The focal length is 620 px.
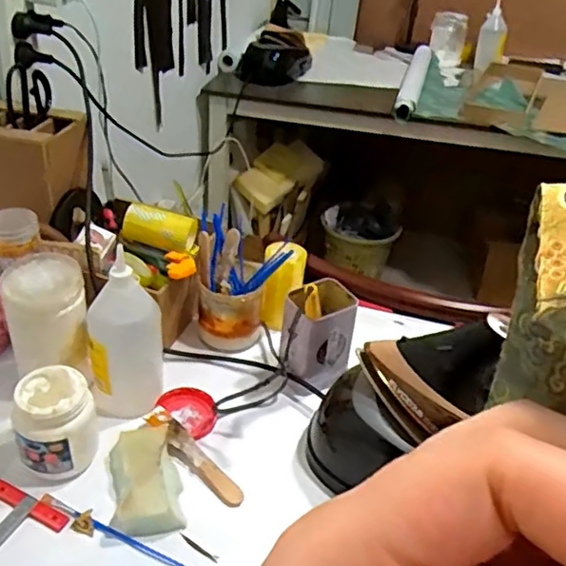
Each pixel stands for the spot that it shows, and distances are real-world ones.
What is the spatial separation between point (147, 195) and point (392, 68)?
856 mm

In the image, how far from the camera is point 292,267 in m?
0.79

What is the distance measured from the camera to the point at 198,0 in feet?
5.03

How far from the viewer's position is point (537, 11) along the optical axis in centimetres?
202.5

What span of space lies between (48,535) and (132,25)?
104.2 cm

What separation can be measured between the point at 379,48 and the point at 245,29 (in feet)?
1.49

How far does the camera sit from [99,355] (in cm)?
64.1

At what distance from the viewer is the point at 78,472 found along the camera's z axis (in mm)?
613

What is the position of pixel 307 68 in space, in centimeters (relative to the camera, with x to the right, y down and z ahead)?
(7.0, -62.9, 181.7)

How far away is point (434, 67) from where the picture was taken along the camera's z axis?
186.1cm

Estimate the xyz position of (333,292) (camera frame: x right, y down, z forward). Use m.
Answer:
(0.058, 0.011, 0.737)

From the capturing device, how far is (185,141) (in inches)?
65.39

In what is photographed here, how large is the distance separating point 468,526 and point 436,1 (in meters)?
2.20

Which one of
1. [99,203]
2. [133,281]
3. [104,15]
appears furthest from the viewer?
[104,15]

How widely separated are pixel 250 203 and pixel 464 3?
0.97 meters

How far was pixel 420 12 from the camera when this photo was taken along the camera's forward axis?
2075 millimetres

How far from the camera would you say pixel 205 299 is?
759mm

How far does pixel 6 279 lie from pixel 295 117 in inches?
42.39

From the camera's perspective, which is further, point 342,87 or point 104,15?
point 342,87

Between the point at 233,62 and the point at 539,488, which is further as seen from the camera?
the point at 233,62

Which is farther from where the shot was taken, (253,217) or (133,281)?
(253,217)

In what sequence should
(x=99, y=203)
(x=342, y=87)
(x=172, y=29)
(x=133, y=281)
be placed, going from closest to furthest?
(x=133, y=281) → (x=99, y=203) → (x=172, y=29) → (x=342, y=87)

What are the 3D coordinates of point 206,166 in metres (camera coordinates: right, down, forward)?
(-0.220, -0.334, 1.765)
